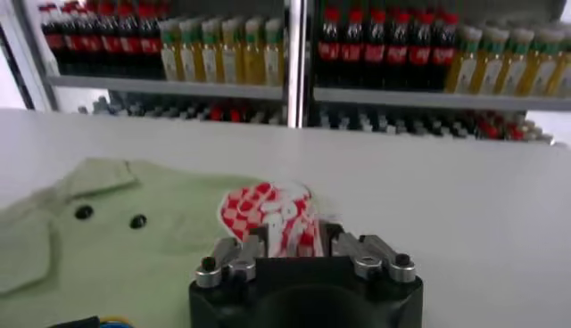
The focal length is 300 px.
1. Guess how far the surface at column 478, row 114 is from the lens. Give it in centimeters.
~112.2 centimeters.
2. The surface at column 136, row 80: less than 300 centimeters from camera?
Yep.
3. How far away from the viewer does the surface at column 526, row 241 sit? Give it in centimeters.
~28.6 centimeters.
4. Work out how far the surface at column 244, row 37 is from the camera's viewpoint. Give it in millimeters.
~1006 millimeters.
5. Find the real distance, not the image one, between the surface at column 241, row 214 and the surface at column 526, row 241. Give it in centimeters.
~27.8 centimeters.
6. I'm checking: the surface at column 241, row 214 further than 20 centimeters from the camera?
Yep.
